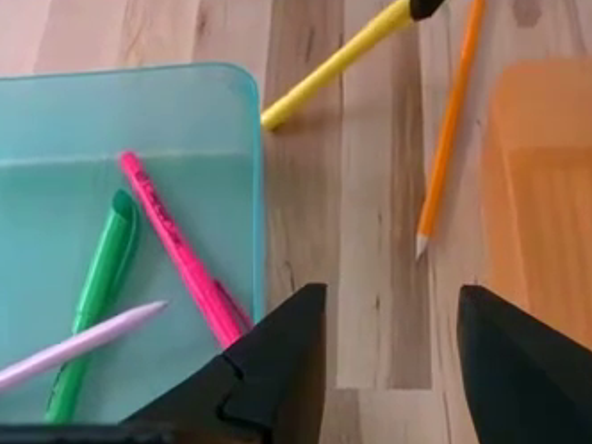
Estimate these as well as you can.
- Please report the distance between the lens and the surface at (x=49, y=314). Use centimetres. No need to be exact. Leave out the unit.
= 29
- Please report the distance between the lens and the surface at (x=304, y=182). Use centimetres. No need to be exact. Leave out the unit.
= 30
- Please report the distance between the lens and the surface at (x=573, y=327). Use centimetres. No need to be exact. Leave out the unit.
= 26
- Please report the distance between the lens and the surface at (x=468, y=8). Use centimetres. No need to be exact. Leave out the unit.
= 33
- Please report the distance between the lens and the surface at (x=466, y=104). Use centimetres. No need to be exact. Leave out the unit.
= 31
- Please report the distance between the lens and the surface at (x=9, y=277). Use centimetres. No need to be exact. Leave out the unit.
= 30
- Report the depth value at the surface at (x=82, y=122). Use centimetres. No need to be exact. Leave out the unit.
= 30
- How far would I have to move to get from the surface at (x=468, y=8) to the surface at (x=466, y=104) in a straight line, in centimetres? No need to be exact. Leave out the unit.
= 7
